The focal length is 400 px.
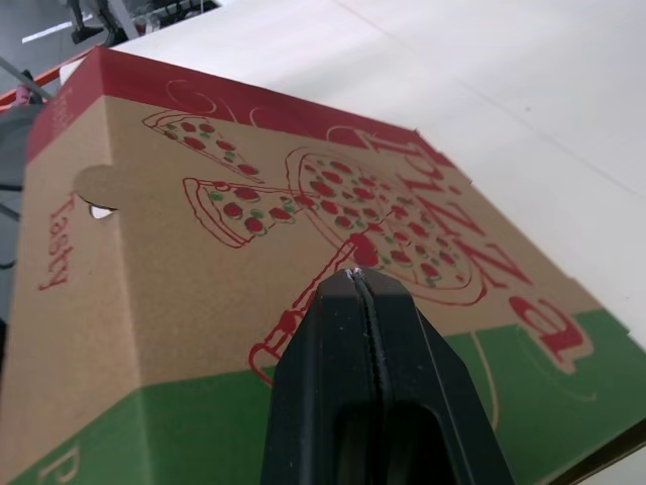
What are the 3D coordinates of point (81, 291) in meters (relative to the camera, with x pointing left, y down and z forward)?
(0.062, 0.012, 0.101)

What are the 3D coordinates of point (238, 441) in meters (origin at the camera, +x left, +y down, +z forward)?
(0.017, 0.038, 0.077)

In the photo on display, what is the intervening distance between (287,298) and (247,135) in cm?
9.4

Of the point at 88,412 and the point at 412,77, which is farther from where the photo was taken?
the point at 412,77

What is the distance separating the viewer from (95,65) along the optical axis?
0.557ft

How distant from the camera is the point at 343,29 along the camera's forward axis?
52.2 centimetres

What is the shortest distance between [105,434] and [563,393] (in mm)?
136

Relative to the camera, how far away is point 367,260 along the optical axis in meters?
0.143

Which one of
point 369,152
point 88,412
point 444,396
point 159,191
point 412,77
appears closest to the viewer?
point 444,396

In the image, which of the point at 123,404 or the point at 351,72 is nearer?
the point at 123,404

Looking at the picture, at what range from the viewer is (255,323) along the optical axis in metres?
0.099

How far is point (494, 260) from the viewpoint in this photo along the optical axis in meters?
0.194

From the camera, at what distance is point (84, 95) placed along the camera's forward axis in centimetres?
15.9

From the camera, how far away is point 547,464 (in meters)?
0.108

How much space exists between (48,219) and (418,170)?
199mm

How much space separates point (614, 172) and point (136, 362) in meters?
0.346

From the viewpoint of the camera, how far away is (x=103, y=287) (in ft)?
0.316

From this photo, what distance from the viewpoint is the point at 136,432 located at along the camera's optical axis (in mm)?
73

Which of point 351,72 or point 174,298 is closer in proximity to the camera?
point 174,298

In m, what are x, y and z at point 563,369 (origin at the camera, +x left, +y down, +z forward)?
(-0.087, 0.046, 0.143)

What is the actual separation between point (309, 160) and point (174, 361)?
0.125m

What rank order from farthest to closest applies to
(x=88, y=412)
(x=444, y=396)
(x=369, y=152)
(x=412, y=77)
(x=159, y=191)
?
(x=412, y=77), (x=369, y=152), (x=159, y=191), (x=88, y=412), (x=444, y=396)

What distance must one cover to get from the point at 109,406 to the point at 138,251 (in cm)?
3.8
